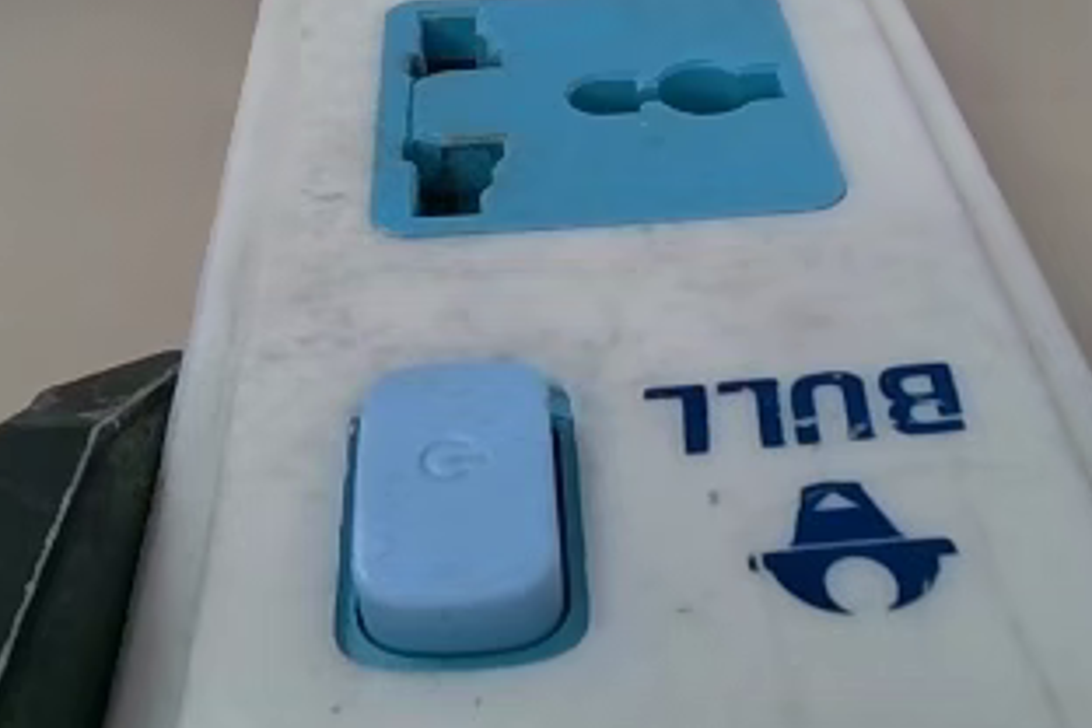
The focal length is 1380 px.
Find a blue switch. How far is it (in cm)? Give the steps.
Position in the image: (460, 572)
Opposite edges: (348, 511), (565, 511)
Size in pixels = 565 - 348 = 217 px
Physical size ≈ 1.1 cm
Depth = focal length × physical size / size in pixels = 1380 × 1.1 / 217 = 7.0 cm
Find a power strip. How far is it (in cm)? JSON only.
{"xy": [670, 596], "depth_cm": 7.0}
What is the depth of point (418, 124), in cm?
10.4
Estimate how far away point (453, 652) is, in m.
0.068
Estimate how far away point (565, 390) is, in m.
0.081
